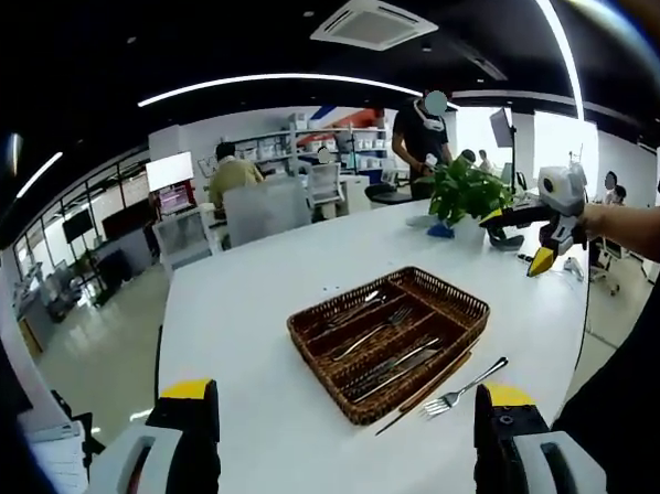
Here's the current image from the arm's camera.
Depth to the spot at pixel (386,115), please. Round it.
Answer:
508 cm
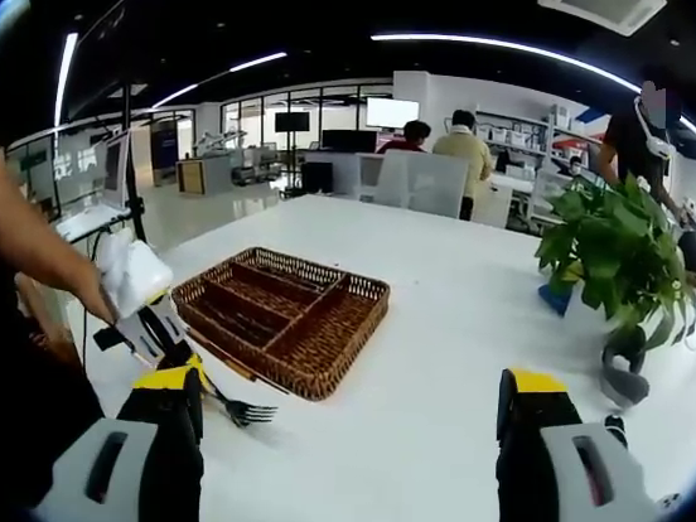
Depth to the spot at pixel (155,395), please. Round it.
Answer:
7 cm
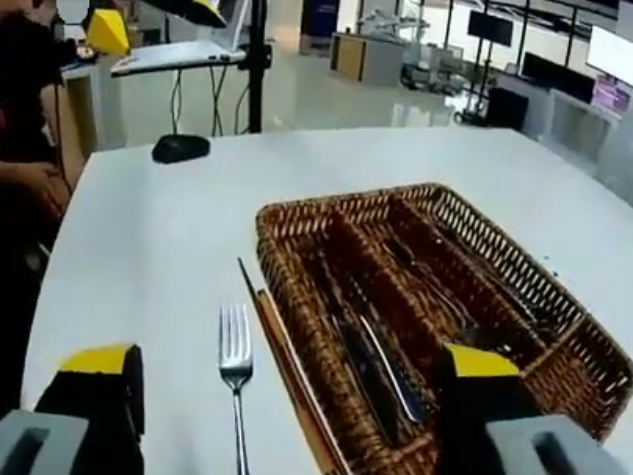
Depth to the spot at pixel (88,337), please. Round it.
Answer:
23 cm
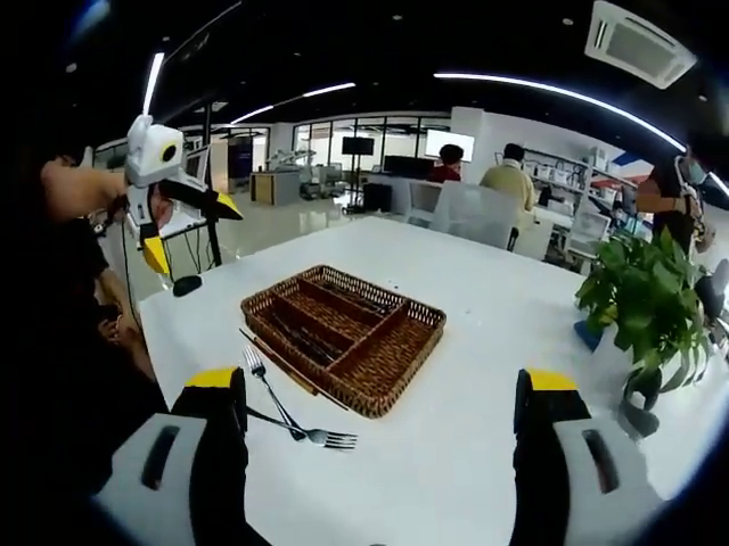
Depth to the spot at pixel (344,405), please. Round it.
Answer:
32 cm
